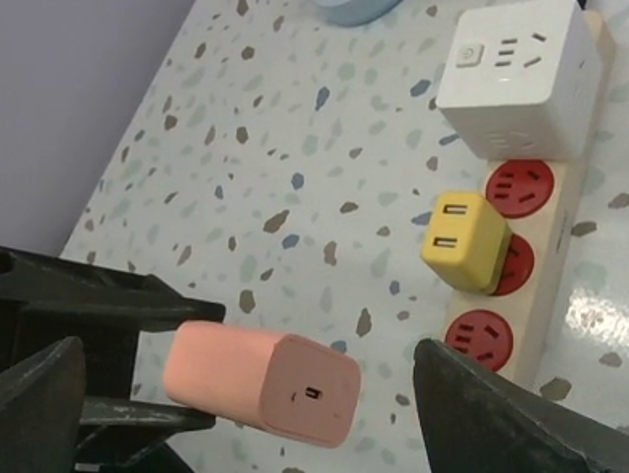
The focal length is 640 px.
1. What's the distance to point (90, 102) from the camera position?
Roughly 70.2 cm.
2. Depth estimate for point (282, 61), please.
Roughly 57.1 cm.
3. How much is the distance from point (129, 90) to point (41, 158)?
Roughly 12.9 cm.
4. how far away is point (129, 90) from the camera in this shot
Roughly 72.8 cm.
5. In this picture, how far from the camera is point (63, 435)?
Roughly 12.4 cm.
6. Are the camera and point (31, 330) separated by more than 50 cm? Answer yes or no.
No.
